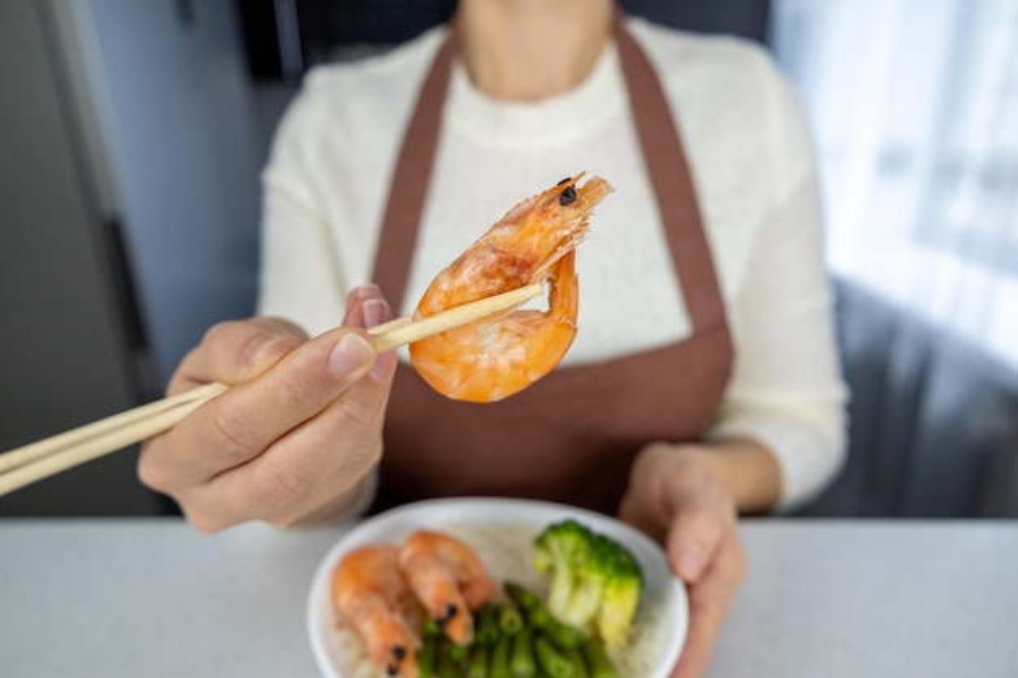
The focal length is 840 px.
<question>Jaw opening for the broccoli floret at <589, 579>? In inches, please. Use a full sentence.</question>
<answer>The true width of the broccoli floret at <589, 579> is 2.0 in.</answer>
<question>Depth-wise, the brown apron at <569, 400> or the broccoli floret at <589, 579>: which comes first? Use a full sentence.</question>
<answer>Of the broccoli floret at <589, 579> and the brown apron at <569, 400>, the one nearer the lens is the broccoli floret.</answer>
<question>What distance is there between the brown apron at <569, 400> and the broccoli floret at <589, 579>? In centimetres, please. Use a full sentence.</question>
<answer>Going straight from the brown apron at <569, 400> to the broccoli floret at <589, 579> covers 19.8 cm.</answer>
